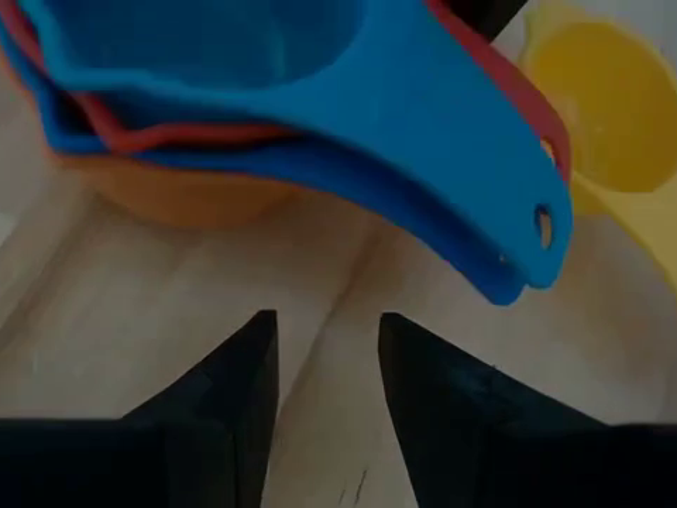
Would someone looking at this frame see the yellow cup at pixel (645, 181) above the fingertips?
Yes.
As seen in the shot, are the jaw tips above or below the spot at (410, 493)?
Above.
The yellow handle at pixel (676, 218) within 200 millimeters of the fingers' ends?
Yes.
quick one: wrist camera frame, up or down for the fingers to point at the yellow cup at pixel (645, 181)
up
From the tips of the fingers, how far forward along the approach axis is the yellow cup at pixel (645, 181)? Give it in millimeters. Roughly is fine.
53
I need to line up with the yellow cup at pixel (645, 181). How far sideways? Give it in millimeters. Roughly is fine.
105 right
